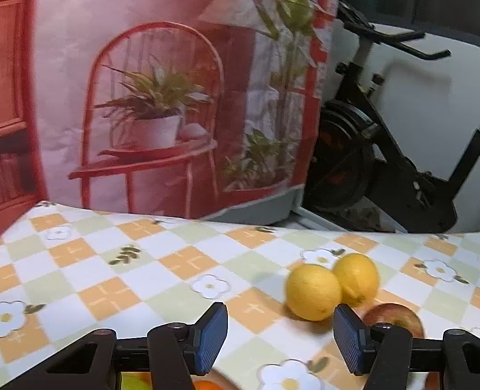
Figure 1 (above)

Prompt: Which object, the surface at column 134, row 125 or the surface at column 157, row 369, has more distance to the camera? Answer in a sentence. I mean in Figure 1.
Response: The surface at column 134, row 125 is further.

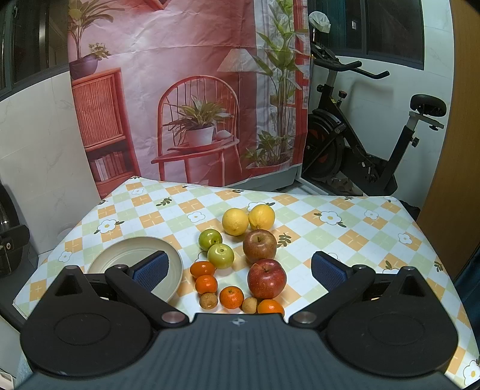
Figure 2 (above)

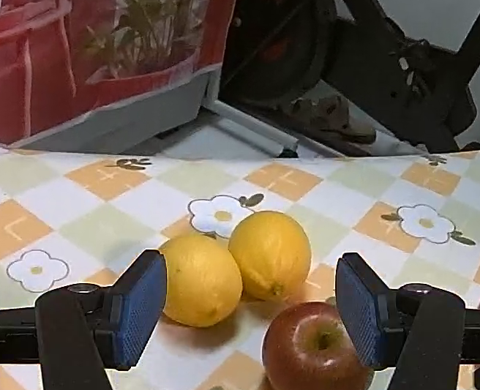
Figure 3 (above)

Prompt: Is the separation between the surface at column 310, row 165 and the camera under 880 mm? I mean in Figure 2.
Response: no

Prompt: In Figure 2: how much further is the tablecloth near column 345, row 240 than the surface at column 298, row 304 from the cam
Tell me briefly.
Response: Roughly 120 mm.

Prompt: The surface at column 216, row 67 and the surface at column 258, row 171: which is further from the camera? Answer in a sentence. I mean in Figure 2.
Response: I'd go with the surface at column 258, row 171.

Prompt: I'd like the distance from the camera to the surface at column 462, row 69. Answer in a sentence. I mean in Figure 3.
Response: It's about 1158 mm away.

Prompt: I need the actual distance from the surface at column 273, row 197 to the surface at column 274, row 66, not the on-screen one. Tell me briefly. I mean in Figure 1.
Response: Somewhere around 516 mm.

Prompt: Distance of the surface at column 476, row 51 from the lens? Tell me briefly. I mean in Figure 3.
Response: Somewhere near 1120 mm.

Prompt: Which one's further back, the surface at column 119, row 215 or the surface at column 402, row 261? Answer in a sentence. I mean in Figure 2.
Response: That's the surface at column 119, row 215.

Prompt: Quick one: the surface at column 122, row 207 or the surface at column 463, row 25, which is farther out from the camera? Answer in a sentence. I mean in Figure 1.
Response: The surface at column 463, row 25 is farther.

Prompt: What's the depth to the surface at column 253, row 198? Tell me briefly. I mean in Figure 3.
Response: About 476 mm from the camera.

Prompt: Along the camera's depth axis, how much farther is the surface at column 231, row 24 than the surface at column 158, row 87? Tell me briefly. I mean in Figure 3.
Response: 199 mm more distance.

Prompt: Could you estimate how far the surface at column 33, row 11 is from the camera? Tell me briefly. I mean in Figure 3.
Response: Depth: 867 mm.

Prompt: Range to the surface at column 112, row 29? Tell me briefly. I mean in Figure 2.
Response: Maybe 584 mm.

